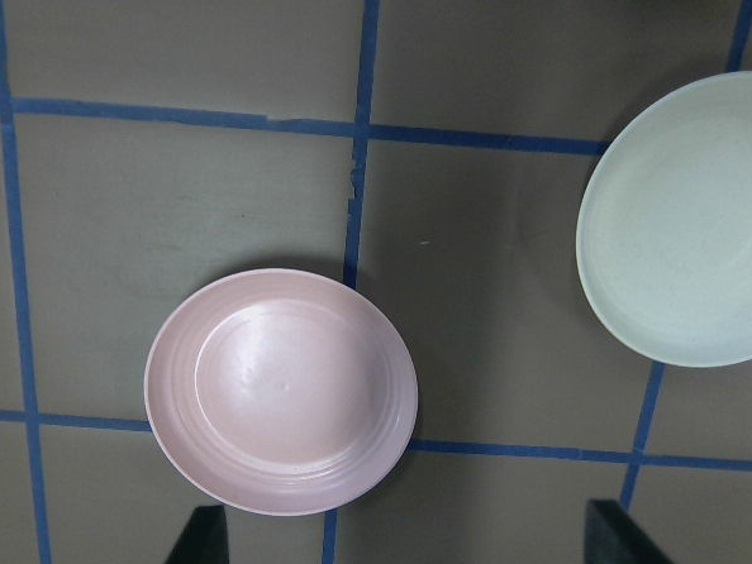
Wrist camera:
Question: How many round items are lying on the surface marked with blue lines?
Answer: Two

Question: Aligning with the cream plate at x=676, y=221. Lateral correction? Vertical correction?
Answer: 21.1 cm to the right, 8.7 cm up

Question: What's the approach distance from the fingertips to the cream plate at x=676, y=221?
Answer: 26.6 cm

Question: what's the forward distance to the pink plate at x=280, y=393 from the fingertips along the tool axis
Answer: 29.4 cm

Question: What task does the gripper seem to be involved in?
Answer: Picking up or arranging plates

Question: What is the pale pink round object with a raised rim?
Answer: It is a plate.

